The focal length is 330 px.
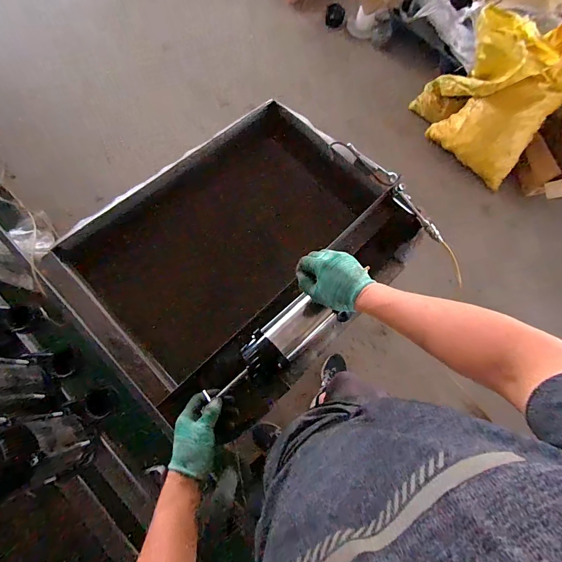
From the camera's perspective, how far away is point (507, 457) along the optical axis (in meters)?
0.243

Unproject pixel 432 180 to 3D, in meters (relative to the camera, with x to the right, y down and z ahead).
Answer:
(0.901, -0.598, 1.965)

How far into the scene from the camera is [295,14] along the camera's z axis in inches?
86.01

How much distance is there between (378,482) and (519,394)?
0.659 feet

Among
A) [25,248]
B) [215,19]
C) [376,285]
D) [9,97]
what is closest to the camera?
[376,285]

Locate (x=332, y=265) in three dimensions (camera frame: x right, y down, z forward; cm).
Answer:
(8.6, -2.6, 55.3)

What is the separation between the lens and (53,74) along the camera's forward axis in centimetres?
183.6

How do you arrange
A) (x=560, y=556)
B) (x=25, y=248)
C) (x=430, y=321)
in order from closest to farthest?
(x=560, y=556), (x=430, y=321), (x=25, y=248)

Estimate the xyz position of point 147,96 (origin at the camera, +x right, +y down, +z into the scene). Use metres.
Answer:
(-0.746, -1.030, 1.847)

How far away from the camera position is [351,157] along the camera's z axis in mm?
872

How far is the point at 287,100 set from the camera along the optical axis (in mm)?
1987

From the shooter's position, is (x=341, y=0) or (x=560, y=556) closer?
(x=560, y=556)

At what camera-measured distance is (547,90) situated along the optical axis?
1453 mm

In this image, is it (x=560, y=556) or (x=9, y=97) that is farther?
(x=9, y=97)

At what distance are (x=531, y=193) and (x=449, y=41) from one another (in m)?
0.953

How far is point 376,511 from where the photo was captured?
27.2 centimetres

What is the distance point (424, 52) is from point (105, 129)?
1.989 m

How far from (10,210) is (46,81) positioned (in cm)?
81.2

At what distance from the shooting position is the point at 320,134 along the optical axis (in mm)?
892

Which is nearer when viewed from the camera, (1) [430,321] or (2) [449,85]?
(1) [430,321]

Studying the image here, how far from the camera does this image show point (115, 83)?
1825 millimetres

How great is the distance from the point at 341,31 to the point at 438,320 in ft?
7.650

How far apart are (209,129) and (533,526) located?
6.781 ft
